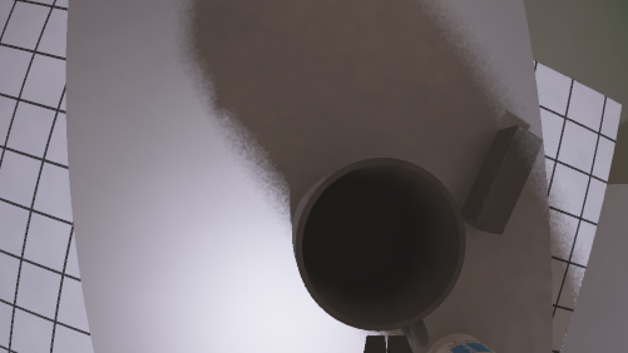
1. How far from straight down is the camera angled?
5°
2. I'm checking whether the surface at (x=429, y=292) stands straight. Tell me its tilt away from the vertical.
0°
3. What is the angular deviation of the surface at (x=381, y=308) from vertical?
1°
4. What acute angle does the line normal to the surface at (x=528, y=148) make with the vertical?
0°
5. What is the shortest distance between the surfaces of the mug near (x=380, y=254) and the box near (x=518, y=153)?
1.8 inches
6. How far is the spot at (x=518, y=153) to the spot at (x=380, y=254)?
5.5 inches
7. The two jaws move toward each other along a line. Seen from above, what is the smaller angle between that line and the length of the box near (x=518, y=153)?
63°
